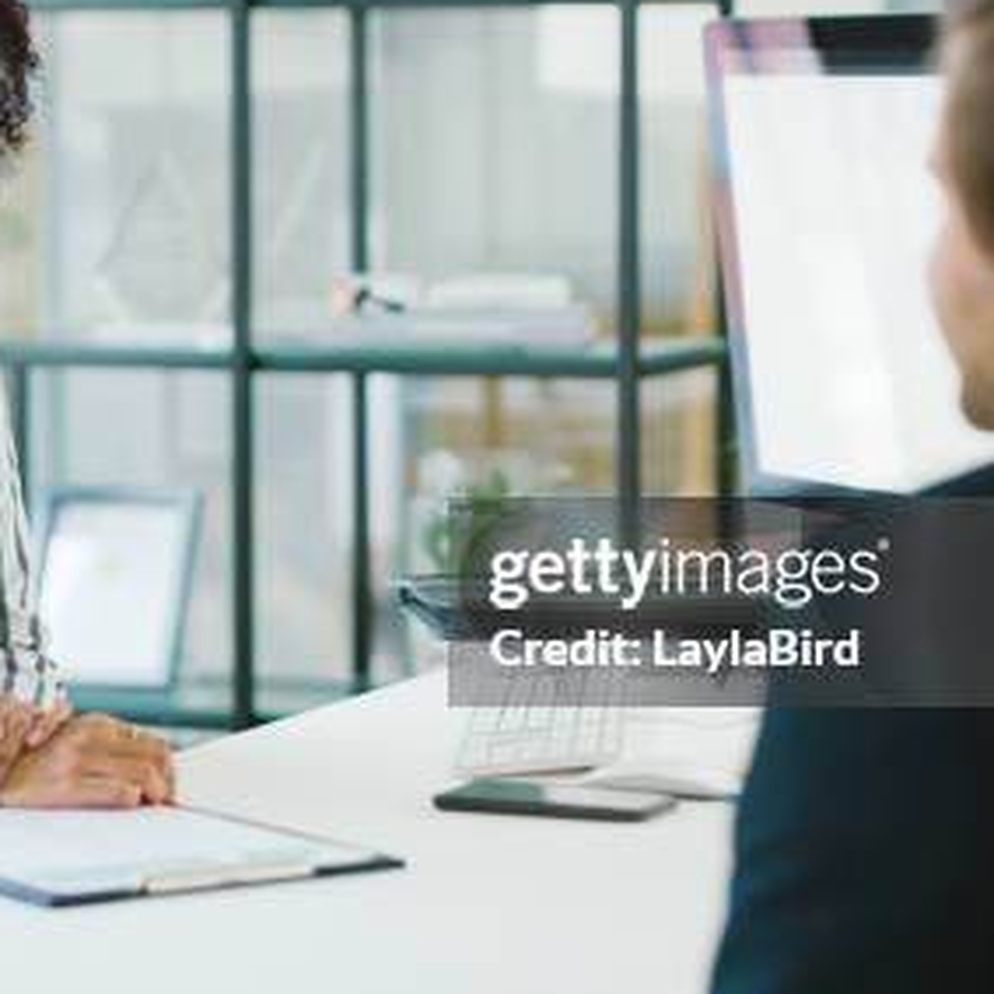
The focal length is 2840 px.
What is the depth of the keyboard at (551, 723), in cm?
215.0
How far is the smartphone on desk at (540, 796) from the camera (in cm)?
197.8
